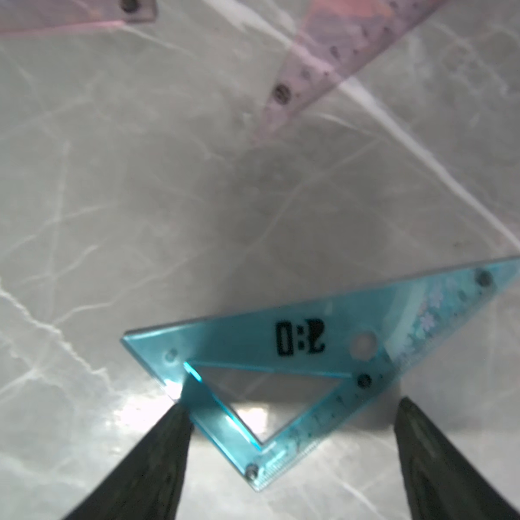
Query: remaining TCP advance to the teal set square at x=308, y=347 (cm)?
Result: 0.9
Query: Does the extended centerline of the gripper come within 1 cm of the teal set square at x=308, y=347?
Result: No.
